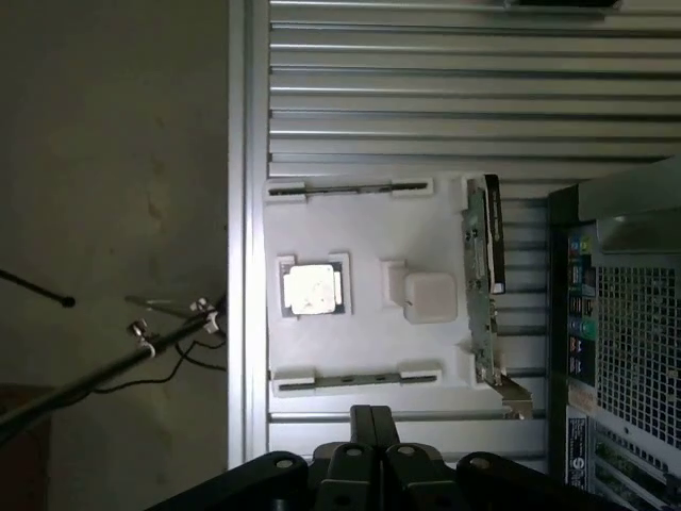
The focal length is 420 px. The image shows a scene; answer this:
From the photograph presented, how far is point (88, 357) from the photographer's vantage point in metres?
1.245

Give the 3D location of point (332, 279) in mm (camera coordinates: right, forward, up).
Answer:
(-6, 365, -17)

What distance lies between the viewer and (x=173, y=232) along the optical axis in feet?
4.088

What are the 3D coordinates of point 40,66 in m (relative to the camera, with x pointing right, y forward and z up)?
(-0.912, 1.264, 0.592)

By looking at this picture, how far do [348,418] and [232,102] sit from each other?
311mm

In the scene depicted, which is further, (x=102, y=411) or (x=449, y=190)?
(x=102, y=411)

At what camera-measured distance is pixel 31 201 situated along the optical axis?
4.106ft

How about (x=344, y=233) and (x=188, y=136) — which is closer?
(x=344, y=233)

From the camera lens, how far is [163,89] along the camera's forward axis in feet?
4.104

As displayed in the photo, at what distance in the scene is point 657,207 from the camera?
0.255 metres

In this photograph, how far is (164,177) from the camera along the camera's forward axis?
1.249m

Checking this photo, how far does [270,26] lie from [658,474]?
1.533 ft

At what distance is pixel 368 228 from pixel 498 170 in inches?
5.30

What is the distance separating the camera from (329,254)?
14.61 inches

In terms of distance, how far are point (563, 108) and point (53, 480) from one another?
158.1cm

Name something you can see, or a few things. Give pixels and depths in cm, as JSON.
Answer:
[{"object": "square silver processor", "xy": [311, 289], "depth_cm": 36.5}, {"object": "upright expansion card", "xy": [484, 270], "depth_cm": 31.0}, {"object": "ram stick", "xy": [355, 379], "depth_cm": 37.2}]

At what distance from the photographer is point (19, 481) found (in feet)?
3.696

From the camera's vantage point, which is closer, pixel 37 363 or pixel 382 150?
pixel 382 150
